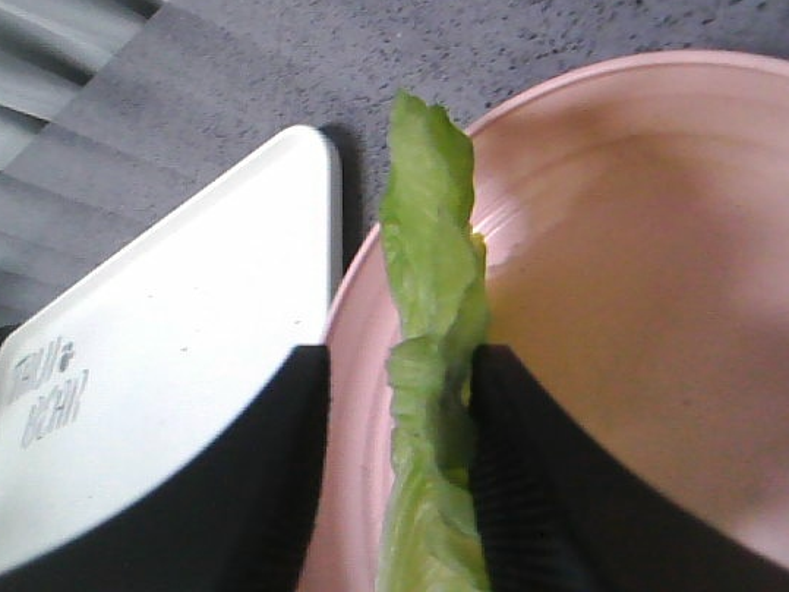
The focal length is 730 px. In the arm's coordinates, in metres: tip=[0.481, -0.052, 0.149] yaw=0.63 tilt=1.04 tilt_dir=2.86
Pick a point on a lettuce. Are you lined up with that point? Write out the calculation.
Lettuce: pixel (429, 551)
Where the gripper would land, going straight down: (422, 401)
Gap right in the image ≈ -0.016 m
Gap up in the image ≈ -0.024 m
Image right, in the arm's axes = (cos(yaw), sin(yaw)) = (cos(0.63), sin(0.63)) = (0.808, 0.589)
Image up, in the arm's axes = (-sin(yaw), cos(yaw)) = (-0.589, 0.808)
Move = gap right × image right + gap up × image up = -0.016 × (0.808, 0.589) + (-0.024) × (-0.589, 0.808) = (0.001, -0.029) m
New position = tip + move = (0.481, -0.052) + (0.001, -0.029) = (0.482, -0.081) m
Length of the move = √(0.001² + (-0.029)²) = 0.029 m
Lined up (within 0.02 m)? 0.029 ≥ 0.02, so no
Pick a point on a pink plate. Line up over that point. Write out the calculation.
Pink plate: pixel (674, 207)
Where the gripper would land, going straight down: (422, 401)
Gap right in the image ≈ 0.013 m
Gap up in the image ≈ 0.056 m
Image right, in the arm's axes = (cos(yaw), sin(yaw)) = (cos(0.63), sin(0.63)) = (0.808, 0.589)
Image up, in the arm's axes = (-sin(yaw), cos(yaw)) = (-0.589, 0.808)
Move = gap right × image right + gap up × image up = 0.013 × (0.808, 0.589) + 0.056 × (-0.589, 0.808) = (-0.022, 0.053) m
New position = tip + move = (0.481, -0.052) + (-0.022, 0.053) = (0.459, 0.001) m
Length of the move = √((-0.022)² + 0.053²) = 0.057 m
Lined up before moving (within 0.02 m)? 0.057 ≥ 0.02, so no
